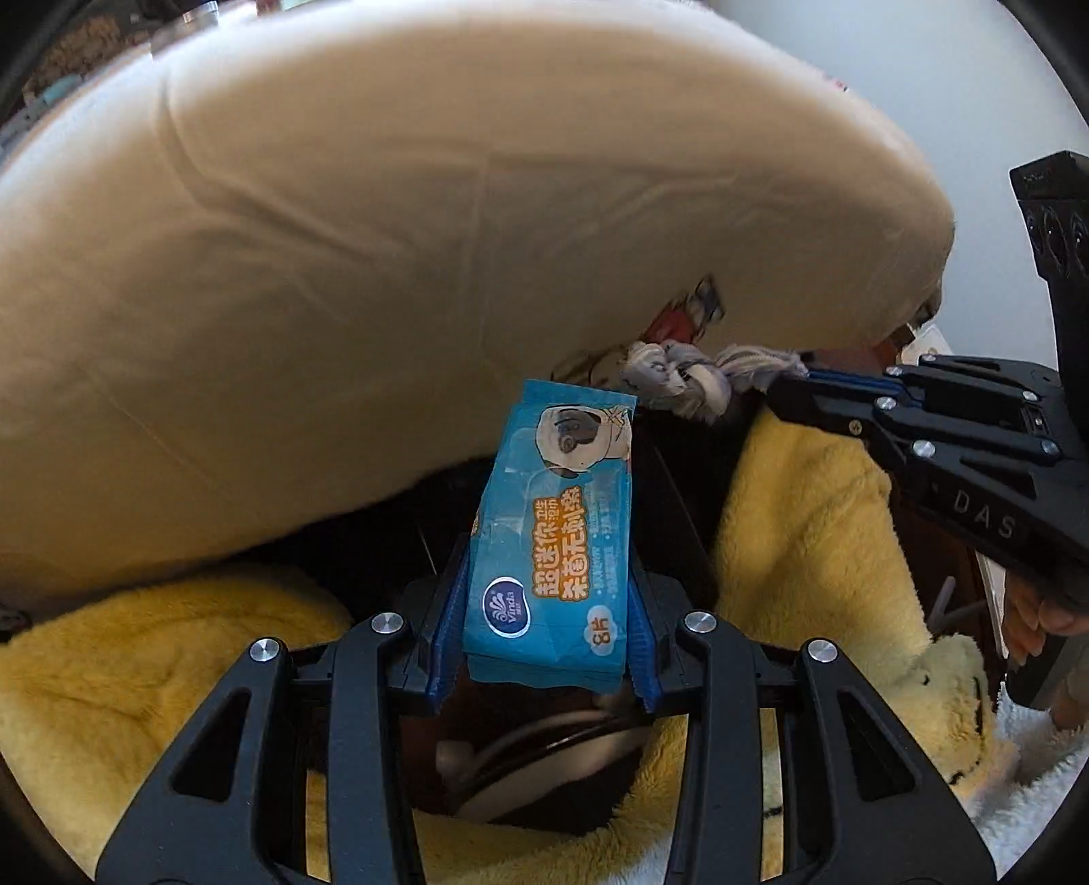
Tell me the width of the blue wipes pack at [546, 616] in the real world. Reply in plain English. For the blue wipes pack at [546, 616], the width is 4.0 centimeters.
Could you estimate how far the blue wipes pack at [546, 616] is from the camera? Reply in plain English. The camera sees the blue wipes pack at [546, 616] at a depth of 9.3 centimeters.
